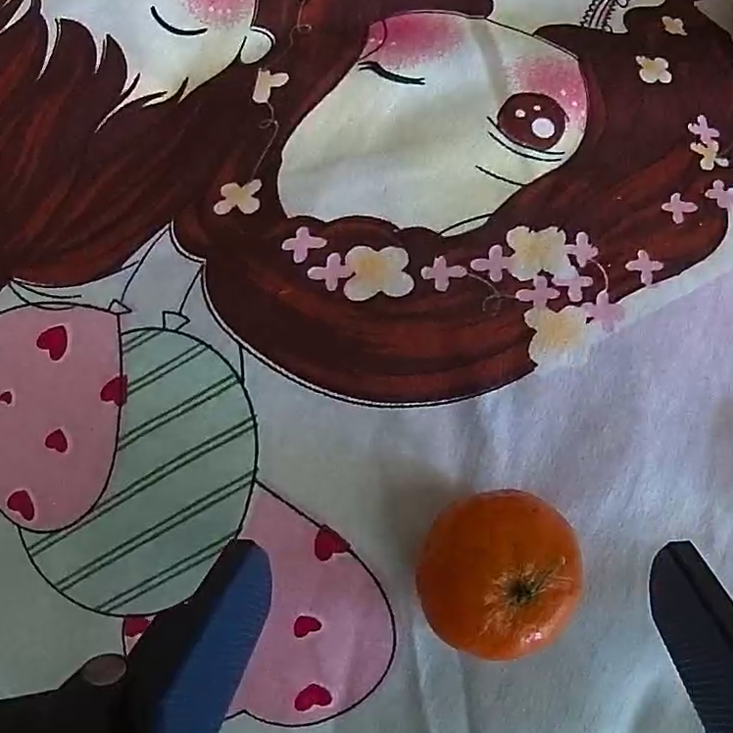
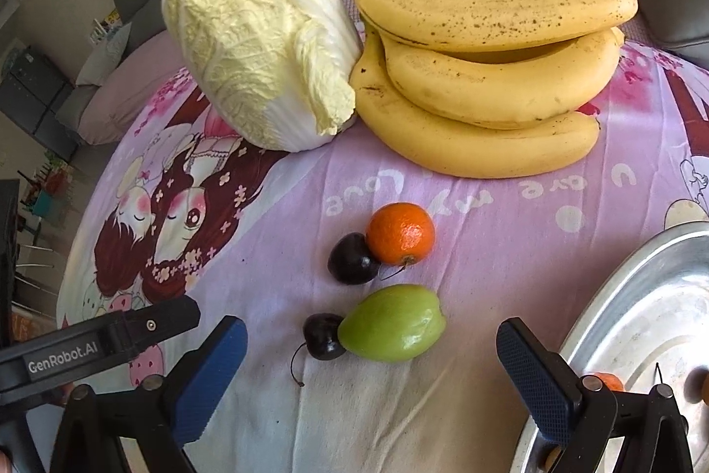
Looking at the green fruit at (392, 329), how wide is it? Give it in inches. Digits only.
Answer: 2.1
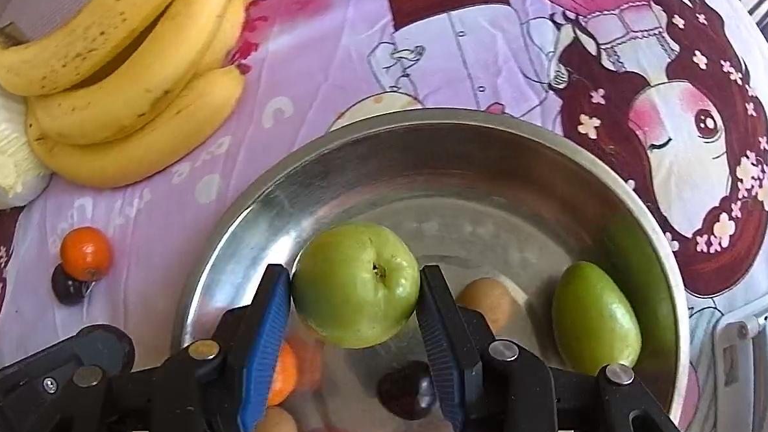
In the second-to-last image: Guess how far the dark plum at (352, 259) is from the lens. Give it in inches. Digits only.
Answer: 6.5
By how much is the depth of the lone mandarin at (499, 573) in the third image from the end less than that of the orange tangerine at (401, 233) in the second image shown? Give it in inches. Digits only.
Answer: 1.5
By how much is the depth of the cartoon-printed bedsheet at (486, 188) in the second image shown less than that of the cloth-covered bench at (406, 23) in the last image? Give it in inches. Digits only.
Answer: 2.5
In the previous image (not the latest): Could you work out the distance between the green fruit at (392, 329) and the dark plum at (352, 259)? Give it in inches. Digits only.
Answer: 1.9
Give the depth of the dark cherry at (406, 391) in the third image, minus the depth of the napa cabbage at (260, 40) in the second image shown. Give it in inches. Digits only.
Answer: 1.3
